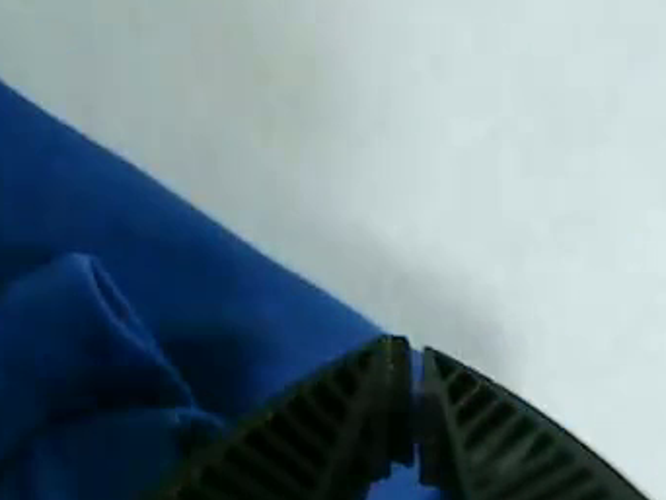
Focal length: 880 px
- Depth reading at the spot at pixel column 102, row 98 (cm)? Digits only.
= 18.4
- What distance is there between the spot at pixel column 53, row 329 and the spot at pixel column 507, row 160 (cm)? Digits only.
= 9.7
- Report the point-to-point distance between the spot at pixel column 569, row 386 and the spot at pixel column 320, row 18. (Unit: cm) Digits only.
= 9.6
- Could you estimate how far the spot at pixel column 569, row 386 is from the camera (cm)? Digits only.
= 18.6
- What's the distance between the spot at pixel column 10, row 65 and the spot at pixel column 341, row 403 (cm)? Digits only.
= 10.6
